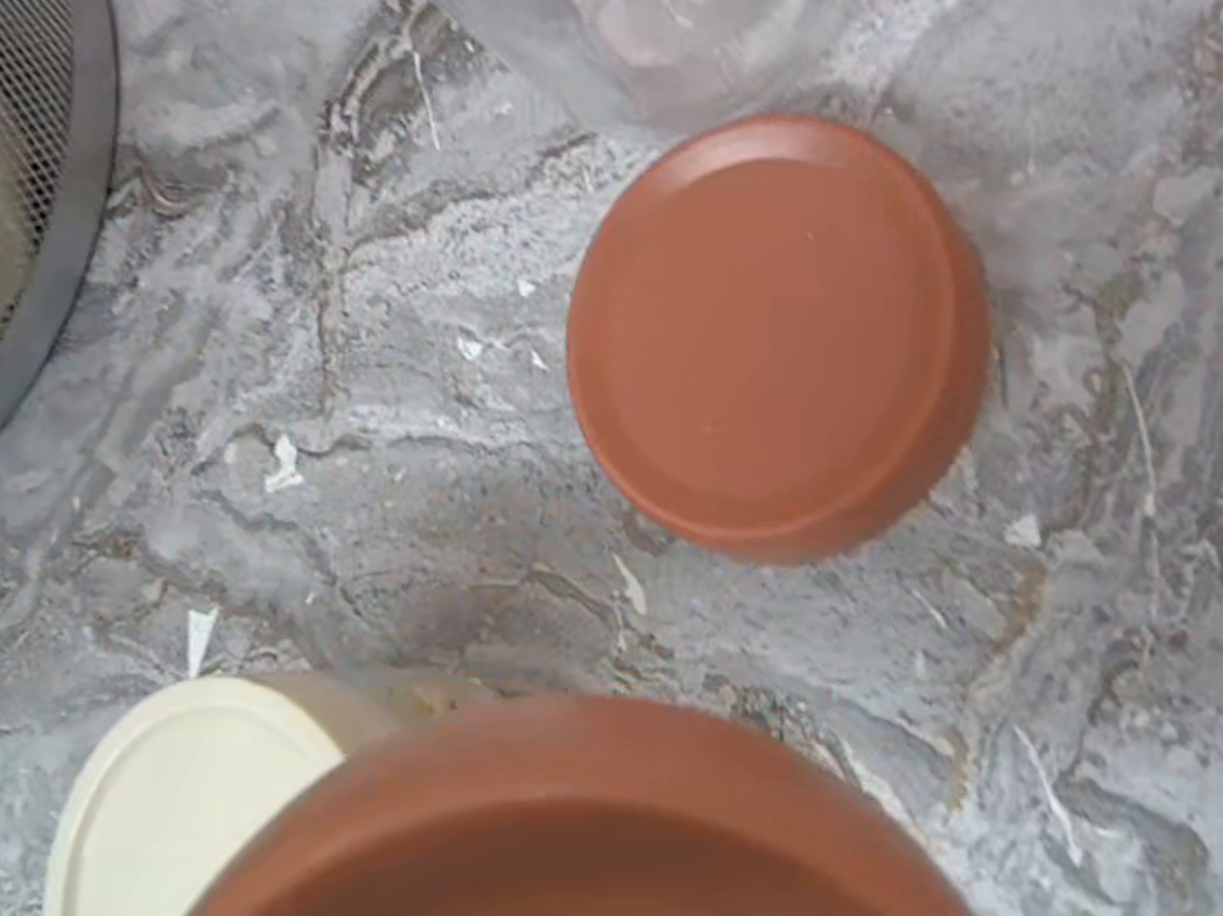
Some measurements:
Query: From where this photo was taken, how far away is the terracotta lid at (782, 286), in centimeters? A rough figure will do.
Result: 23cm
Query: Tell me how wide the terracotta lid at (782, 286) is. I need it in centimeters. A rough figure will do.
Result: 8cm
